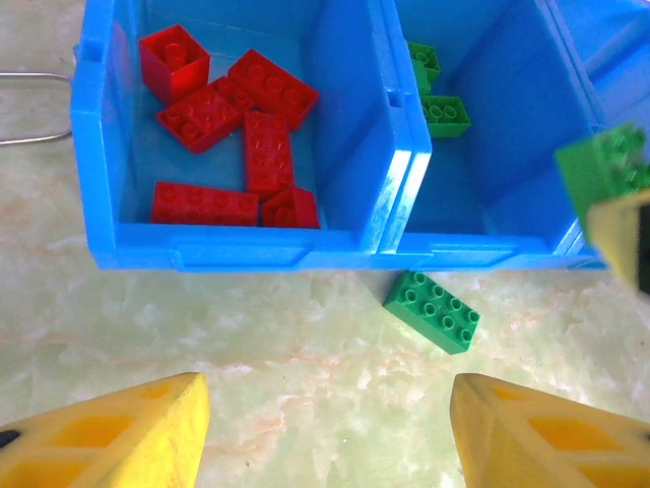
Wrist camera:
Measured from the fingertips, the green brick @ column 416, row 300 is 0.194 meters away.
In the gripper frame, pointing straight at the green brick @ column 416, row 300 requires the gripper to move down.
